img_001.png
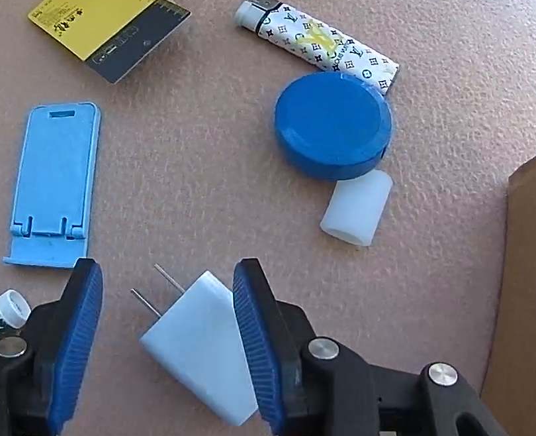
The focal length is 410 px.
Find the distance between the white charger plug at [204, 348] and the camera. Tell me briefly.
That's 13.0 centimeters.
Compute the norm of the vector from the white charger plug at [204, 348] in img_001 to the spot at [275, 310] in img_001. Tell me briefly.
I get 4.9 centimeters.
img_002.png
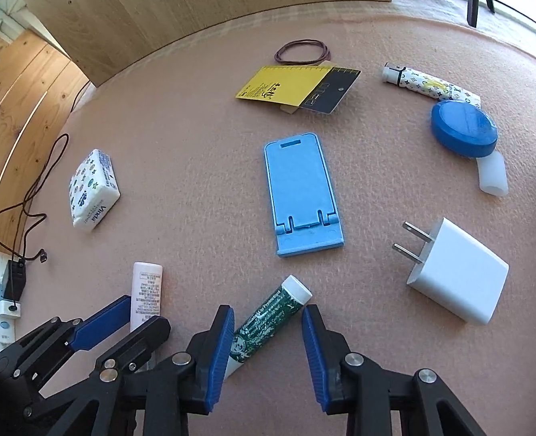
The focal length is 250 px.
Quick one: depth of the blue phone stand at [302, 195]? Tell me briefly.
About 13.9 centimeters from the camera.
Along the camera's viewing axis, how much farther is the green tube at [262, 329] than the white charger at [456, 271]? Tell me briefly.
It's 2.7 centimeters deeper.
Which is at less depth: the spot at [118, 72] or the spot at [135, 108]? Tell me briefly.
The spot at [135, 108].
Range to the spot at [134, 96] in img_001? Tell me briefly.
17.4 centimeters from the camera.
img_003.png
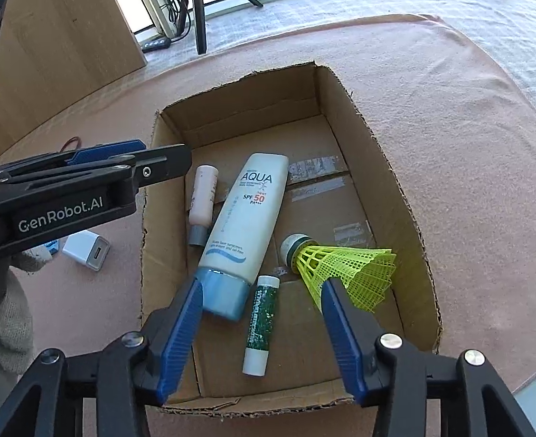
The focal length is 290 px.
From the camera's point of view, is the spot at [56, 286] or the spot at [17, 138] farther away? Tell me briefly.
The spot at [17, 138] is more distant.
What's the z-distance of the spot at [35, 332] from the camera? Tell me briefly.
I'd estimate 24.0 centimeters.
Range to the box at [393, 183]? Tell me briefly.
Somewhere near 17.3 centimeters.
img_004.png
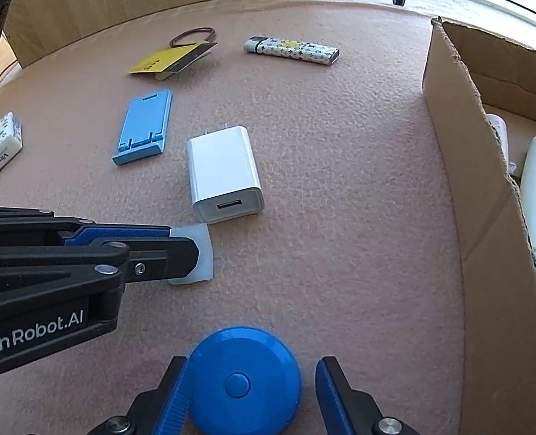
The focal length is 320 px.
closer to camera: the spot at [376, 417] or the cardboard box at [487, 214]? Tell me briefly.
I'd say the spot at [376, 417].
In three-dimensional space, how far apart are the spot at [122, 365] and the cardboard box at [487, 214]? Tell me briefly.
Best guess: 18.0 centimeters.
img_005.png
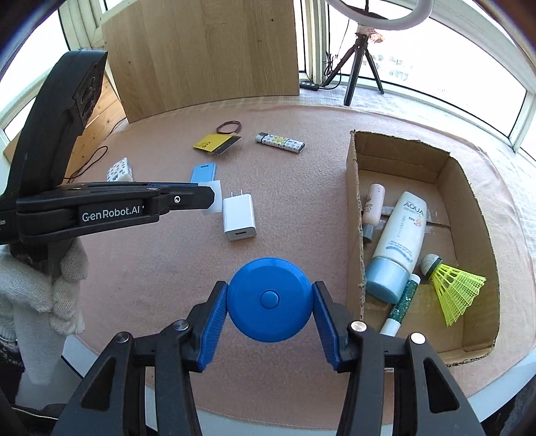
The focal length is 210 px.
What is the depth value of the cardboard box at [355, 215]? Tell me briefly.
That's 17.6 centimeters.
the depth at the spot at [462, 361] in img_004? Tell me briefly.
Roughly 11.4 centimeters.
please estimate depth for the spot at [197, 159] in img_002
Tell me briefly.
18.2 centimeters, roughly.
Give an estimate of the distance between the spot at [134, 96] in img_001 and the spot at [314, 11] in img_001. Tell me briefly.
approx 10.2 centimeters
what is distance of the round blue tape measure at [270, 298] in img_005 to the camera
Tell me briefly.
It's 10.4 centimeters away.
